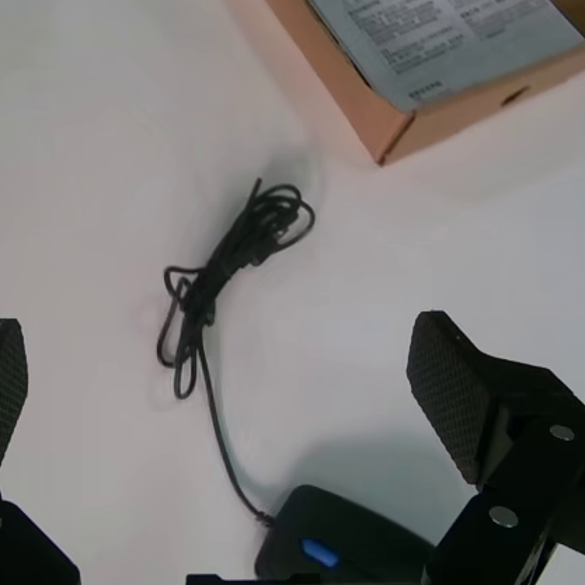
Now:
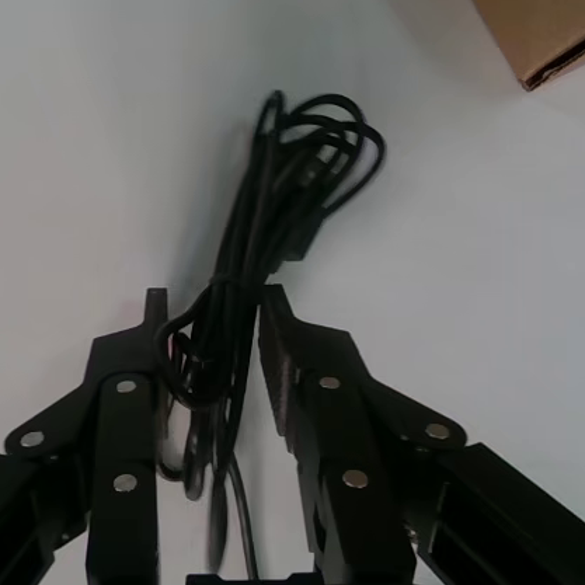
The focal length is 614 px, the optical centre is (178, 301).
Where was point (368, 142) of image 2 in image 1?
[303, 210]
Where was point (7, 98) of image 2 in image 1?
[108, 189]
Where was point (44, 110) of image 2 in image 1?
[126, 194]
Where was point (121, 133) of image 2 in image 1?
[167, 205]
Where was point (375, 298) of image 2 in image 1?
[309, 289]
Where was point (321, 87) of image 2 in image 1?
[277, 179]
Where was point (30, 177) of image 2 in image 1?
[119, 227]
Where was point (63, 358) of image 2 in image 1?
[135, 318]
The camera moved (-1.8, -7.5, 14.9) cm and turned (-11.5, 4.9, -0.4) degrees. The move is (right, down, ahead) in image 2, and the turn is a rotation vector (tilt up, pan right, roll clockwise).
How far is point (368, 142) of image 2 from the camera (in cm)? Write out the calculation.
Match in image 1: (303, 210)
Lens distortion: small
Without the rotation = (303, 210) rotated by (11.5, -4.9, 0.4) degrees = (255, 81)
Shift in x = 255 - 368 = -113 px
Pixels from centre = 255 - 178 = 77 px
Depth = (focal length * move right - pixels from centre * move ahead) / shift = (614 * (-1.8) - 77 * 14.9) / (-113) = (-1105.2 - 1147.3) / (-113) = -2252.5 / (-113) = 19.9 cm
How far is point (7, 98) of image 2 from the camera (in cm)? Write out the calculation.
Match in image 1: (108, 189)
Lens distortion: small
Without the rotation = (108, 189) rotated by (11.5, -4.9, 0.4) degrees = (49, 52)
Shift in y = 52 - 98 = -46 px
Pixels from centre = 52 - 301 = -249 px
Depth = (focal length * move down - pixels from centre * move ahead) / shift = (614 * (-7.5) - (-249) * 14.9) / (-46) = (-4605 - (-3710.1)) / (-46) = -894.9 / (-46) = 19.5 cm
